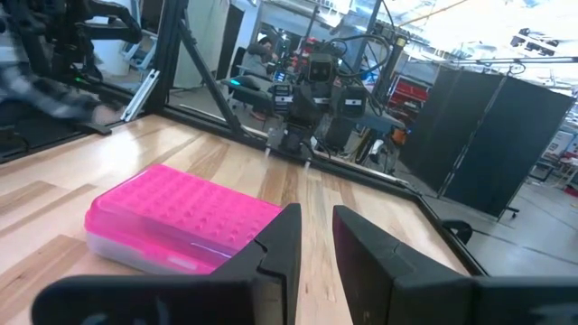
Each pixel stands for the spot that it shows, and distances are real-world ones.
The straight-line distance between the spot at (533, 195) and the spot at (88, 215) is 6.9 m.
